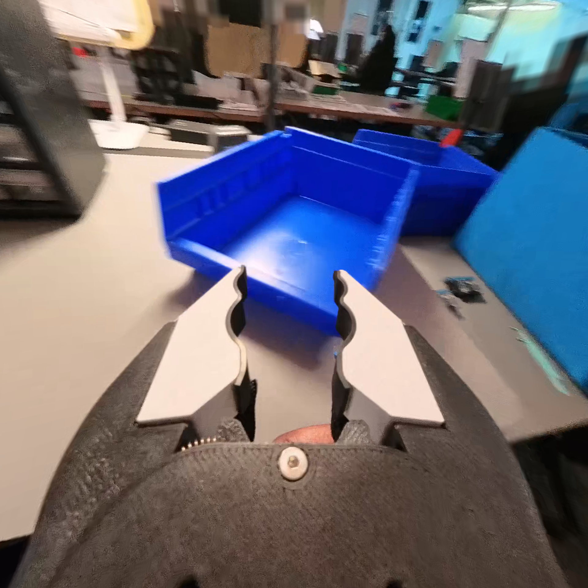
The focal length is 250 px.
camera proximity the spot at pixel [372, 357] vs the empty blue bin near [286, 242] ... The spot at pixel [372, 357]
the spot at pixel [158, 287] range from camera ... 273 millimetres
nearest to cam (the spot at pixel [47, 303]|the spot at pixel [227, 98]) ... The spot at pixel [47, 303]
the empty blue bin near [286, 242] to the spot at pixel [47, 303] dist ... 272 millimetres
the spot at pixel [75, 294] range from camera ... 253 millimetres
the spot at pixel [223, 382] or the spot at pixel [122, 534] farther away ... The spot at pixel [223, 382]
